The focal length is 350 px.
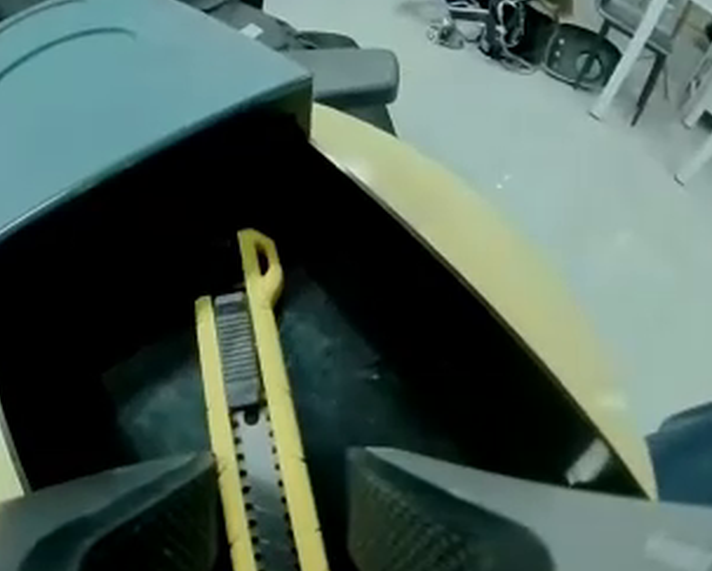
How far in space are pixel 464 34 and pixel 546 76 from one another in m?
0.46

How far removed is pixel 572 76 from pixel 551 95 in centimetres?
24.5

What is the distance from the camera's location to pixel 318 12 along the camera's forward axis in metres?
1.64

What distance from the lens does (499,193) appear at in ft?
3.89

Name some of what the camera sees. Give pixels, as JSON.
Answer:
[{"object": "knife", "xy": [257, 400]}, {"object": "box", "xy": [97, 109]}]

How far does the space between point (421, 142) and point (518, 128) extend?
458 millimetres

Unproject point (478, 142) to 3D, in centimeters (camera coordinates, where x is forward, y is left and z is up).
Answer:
(128.5, -47.3, 52.6)

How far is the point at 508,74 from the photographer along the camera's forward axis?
1543 millimetres

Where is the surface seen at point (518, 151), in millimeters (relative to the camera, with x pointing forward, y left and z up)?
(1295, -631, 495)

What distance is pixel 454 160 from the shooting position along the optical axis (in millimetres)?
1220

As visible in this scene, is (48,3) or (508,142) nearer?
(48,3)

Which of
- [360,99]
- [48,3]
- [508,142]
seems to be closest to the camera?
[48,3]

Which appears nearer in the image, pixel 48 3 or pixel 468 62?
pixel 48 3

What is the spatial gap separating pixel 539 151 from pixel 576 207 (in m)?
0.27

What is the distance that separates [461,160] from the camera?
122.7 cm

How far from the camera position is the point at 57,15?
12.9 centimetres

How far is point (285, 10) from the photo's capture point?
64.37 inches

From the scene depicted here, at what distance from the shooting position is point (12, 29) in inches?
4.73
